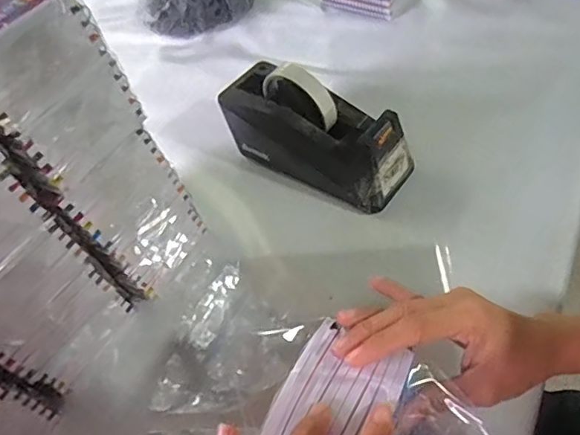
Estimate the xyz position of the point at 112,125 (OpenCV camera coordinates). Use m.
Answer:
(-0.129, -0.070, 0.415)

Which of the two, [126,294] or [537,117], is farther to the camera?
[537,117]

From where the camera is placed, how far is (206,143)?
658 millimetres

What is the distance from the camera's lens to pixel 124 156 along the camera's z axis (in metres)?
0.442

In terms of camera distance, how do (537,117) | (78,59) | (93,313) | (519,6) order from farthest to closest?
(519,6) → (537,117) → (93,313) → (78,59)

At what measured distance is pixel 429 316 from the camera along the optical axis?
0.993ft

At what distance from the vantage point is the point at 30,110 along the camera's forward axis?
1.176ft

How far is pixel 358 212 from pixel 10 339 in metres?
0.307

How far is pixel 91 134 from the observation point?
0.402 metres

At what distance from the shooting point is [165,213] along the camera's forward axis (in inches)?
20.06

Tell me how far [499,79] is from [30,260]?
54.7 cm

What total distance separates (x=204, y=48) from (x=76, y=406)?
0.511 m

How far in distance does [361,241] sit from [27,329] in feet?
0.917

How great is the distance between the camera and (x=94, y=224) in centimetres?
43.7

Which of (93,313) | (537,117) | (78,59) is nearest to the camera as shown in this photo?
(78,59)

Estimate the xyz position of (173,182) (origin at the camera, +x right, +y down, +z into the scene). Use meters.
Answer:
(-0.103, -0.034, 0.505)

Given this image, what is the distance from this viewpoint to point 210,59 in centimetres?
76.8

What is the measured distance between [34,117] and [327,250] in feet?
0.904

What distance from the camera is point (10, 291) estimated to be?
394mm

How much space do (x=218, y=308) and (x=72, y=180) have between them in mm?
180

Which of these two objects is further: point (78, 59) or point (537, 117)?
point (537, 117)

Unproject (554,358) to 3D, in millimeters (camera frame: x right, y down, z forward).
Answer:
(170, 91, 313)

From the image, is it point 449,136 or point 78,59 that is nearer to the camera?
point 78,59
